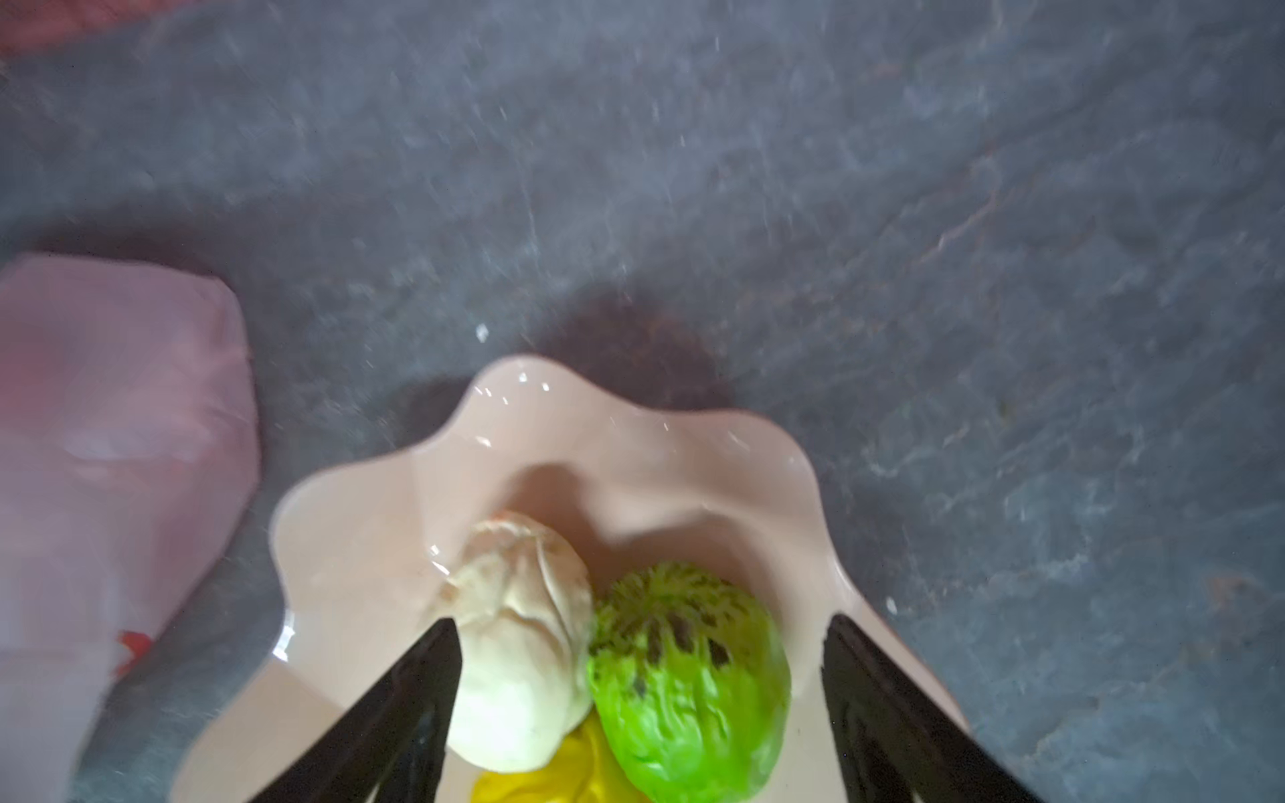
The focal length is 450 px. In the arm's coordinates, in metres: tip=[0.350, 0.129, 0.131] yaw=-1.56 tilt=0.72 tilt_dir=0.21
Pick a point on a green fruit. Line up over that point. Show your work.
Green fruit: pixel (689, 670)
Where the gripper would land: (660, 592)
Error right in the image: about 0.010 m
Error up in the image: about -0.018 m
Image right, in the arm's axes = (cos(yaw), sin(yaw)) = (cos(-1.56), sin(-1.56)) = (0.011, -1.000)
Image up, in the arm's axes = (-sin(yaw), cos(yaw)) = (1.000, 0.011)
Move = error right * image right + error up * image up = 0.010 * (0.011, -1.000) + (-0.018) * (1.000, 0.011) = (-0.018, -0.010) m
Goal = tip + move = (0.350, 0.129) + (-0.018, -0.010) = (0.332, 0.119) m
Distance to move = sqrt((-0.018)^2 + (-0.010)^2) = 0.021 m
Lined up before moving (within 0.02 m)? 0.021 >= 0.02, so no
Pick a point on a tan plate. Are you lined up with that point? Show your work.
Tan plate: pixel (653, 486)
Where the gripper would land: (660, 592)
Error right in the image: about -0.005 m
Error up in the image: about 0.033 m
Image right, in the arm's axes = (cos(yaw), sin(yaw)) = (cos(-1.56), sin(-1.56)) = (0.011, -1.000)
Image up, in the arm's axes = (-sin(yaw), cos(yaw)) = (1.000, 0.011)
Move = error right * image right + error up * image up = -0.005 * (0.011, -1.000) + 0.033 * (1.000, 0.011) = (0.033, 0.005) m
Goal = tip + move = (0.350, 0.129) + (0.033, 0.005) = (0.383, 0.134) m
Distance to move = sqrt(0.033^2 + 0.005^2) = 0.033 m
Lined up (within 0.02 m)? 0.033 >= 0.02, so no
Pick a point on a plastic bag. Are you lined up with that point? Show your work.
Plastic bag: pixel (127, 389)
Where the gripper would land: (660, 592)
Error right in the image: about -0.264 m
Error up in the image: about 0.081 m
Image right, in the arm's axes = (cos(yaw), sin(yaw)) = (cos(-1.56), sin(-1.56)) = (0.011, -1.000)
Image up, in the arm's axes = (-sin(yaw), cos(yaw)) = (1.000, 0.011)
Move = error right * image right + error up * image up = -0.264 * (0.011, -1.000) + 0.081 * (1.000, 0.011) = (0.078, 0.265) m
Goal = tip + move = (0.350, 0.129) + (0.078, 0.265) = (0.428, 0.394) m
Distance to move = sqrt(0.078^2 + 0.265^2) = 0.276 m
Lined up (within 0.02 m)? 0.276 >= 0.02, so no
